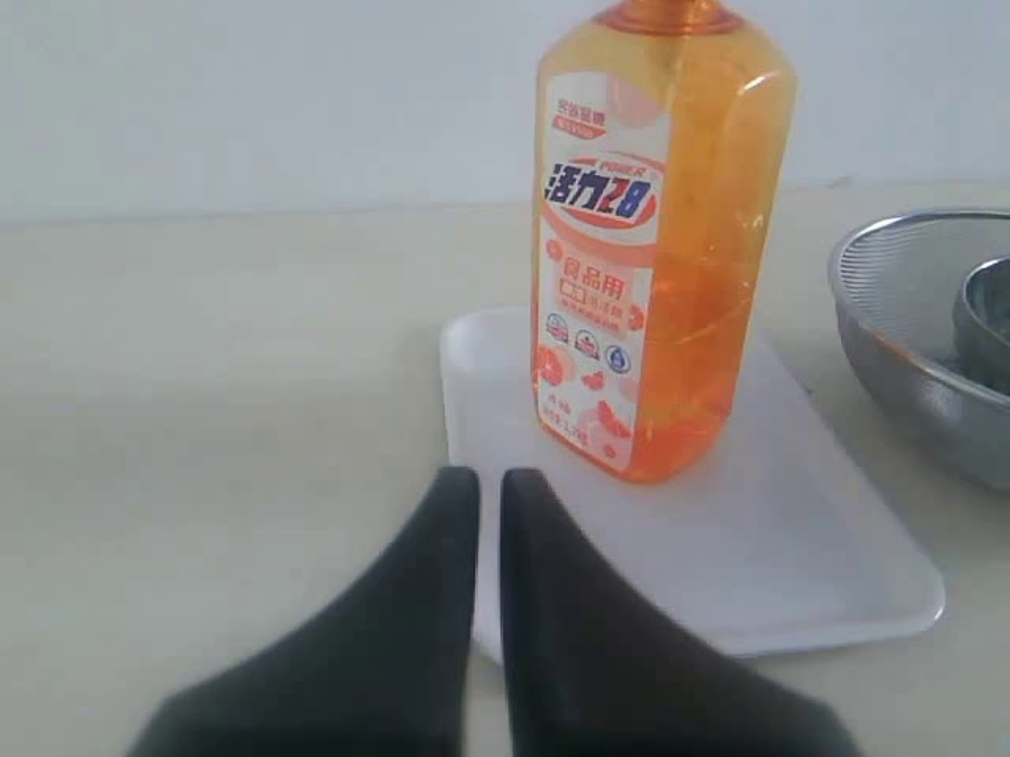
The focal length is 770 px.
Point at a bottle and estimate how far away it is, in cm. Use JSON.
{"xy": [665, 98], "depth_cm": 27.4}
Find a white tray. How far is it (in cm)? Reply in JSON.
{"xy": [769, 548], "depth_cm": 34.7}
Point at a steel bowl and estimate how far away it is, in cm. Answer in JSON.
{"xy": [900, 268], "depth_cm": 44.9}
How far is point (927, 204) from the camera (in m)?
0.651
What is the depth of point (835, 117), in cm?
64.5
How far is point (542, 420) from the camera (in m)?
0.412
